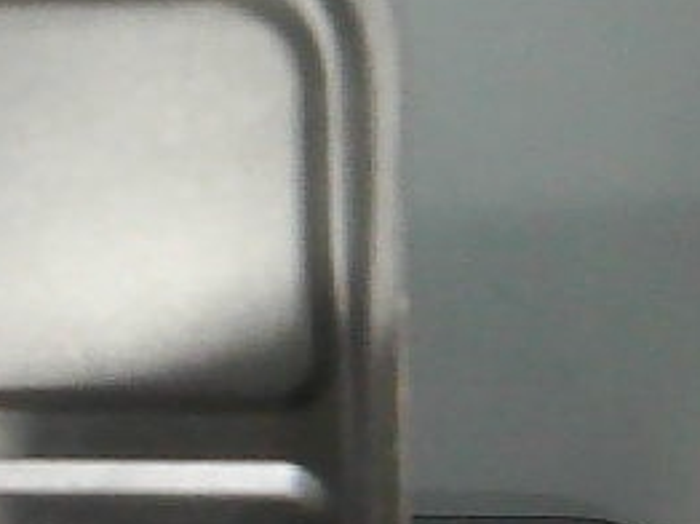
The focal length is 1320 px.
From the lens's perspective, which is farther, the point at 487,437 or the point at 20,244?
the point at 487,437

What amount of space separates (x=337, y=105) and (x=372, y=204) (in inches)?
0.40

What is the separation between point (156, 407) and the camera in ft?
0.429

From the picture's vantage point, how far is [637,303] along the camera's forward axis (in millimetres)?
923

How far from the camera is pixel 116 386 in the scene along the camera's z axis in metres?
0.131

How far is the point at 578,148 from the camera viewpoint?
3.118ft

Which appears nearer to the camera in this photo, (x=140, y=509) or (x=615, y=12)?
(x=140, y=509)

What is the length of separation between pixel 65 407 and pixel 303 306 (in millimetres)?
26

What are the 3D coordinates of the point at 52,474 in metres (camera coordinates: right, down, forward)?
(-0.030, 0.022, 0.133)

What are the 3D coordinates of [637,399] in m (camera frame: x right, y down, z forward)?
(0.208, 0.100, 0.947)

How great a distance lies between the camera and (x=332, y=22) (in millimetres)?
129

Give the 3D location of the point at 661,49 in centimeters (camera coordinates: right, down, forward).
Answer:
(21.9, -14.9, 94.2)

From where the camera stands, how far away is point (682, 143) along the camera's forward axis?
3.026ft

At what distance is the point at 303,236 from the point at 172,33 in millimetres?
22

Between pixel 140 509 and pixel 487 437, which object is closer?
pixel 140 509

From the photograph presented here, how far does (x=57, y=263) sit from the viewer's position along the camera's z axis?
130mm

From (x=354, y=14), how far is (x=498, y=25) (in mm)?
885

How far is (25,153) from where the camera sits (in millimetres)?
129

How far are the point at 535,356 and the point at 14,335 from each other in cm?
85.5

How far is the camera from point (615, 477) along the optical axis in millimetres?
1069

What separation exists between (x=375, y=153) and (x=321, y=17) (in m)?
0.014
